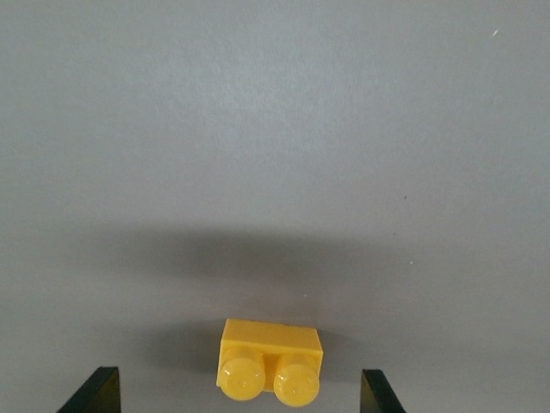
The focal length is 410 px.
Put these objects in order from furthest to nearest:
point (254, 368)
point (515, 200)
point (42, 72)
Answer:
1. point (515, 200)
2. point (42, 72)
3. point (254, 368)

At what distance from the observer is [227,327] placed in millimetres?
267

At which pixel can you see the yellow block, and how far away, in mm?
(270, 359), 251 mm

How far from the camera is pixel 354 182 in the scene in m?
0.272

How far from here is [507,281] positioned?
285 millimetres

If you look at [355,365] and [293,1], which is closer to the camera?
[293,1]

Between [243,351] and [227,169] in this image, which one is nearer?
[243,351]

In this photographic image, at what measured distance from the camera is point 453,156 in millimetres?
273

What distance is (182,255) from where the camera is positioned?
0.898ft

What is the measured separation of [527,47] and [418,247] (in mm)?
144

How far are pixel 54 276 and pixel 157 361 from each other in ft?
0.302

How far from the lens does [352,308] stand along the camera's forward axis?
28.3cm

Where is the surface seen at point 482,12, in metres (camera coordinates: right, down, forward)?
(0.130, -0.122, 0.263)

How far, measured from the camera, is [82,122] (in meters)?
0.261

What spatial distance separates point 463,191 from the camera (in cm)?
27.6

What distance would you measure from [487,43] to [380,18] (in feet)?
0.231

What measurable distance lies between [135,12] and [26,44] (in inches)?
2.79

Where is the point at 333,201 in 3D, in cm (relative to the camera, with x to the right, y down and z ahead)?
(3.9, -0.3, 27.3)
